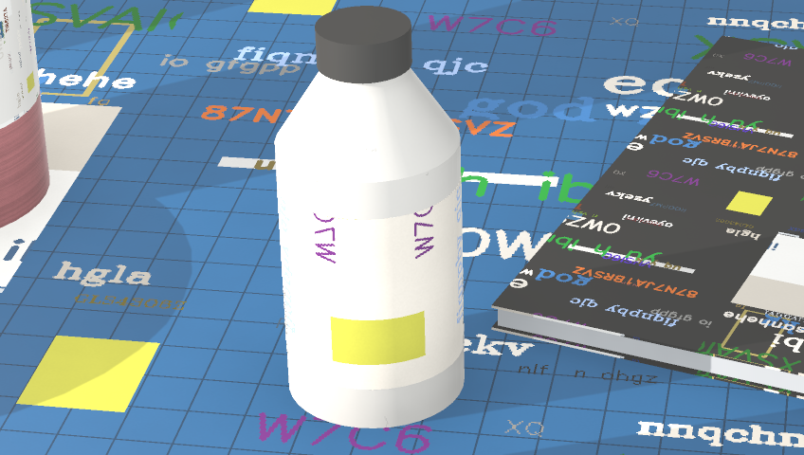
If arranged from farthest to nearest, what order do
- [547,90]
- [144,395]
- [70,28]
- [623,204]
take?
[70,28], [547,90], [623,204], [144,395]

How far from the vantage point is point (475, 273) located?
857 millimetres

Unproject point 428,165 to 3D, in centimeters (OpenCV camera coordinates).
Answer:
(0.8, -1.9, 73.2)

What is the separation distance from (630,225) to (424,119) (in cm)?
15.4

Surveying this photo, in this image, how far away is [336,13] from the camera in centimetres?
74.1

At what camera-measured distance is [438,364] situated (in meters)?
0.77

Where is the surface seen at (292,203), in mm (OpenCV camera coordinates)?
(-34, -8, 743)

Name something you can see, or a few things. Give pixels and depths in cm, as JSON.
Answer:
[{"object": "bottle", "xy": [371, 231], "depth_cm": 73.4}]

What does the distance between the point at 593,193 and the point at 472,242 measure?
50 mm

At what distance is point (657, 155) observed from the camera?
91.2cm

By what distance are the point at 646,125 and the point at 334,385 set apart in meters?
0.23

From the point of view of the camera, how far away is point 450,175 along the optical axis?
0.74 metres

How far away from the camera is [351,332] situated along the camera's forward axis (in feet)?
2.47

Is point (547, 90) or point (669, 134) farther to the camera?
point (547, 90)

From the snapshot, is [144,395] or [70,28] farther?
[70,28]

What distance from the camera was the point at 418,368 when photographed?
2.503 feet

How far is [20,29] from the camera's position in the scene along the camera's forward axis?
2.882ft
